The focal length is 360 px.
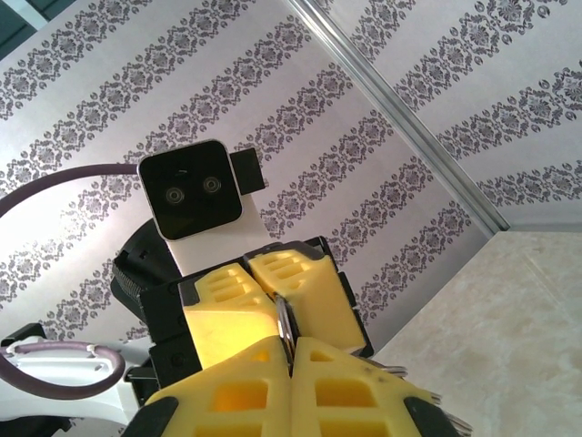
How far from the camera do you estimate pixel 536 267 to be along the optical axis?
57.0cm

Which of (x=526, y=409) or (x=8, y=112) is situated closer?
(x=526, y=409)

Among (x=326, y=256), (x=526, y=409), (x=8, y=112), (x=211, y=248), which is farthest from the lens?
(x=8, y=112)

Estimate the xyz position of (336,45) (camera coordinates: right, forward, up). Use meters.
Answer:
(0.097, 0.755, 0.374)

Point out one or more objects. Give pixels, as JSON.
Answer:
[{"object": "keyring", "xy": [284, 320]}]

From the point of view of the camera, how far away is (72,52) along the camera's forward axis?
2.354 ft

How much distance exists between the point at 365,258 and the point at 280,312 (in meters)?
0.699

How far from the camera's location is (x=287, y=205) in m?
0.761

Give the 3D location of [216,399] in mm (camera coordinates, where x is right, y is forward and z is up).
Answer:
(-14, 68, -34)

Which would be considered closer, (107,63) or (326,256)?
(326,256)

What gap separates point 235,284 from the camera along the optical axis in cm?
13.1

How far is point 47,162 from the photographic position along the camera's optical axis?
71.3 centimetres

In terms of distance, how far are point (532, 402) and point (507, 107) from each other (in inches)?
16.39

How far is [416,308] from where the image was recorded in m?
0.783

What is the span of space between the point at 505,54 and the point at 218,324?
0.561 m

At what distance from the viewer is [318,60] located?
770 millimetres

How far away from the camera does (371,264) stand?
778 millimetres

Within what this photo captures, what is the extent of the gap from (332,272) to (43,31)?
87.7 centimetres
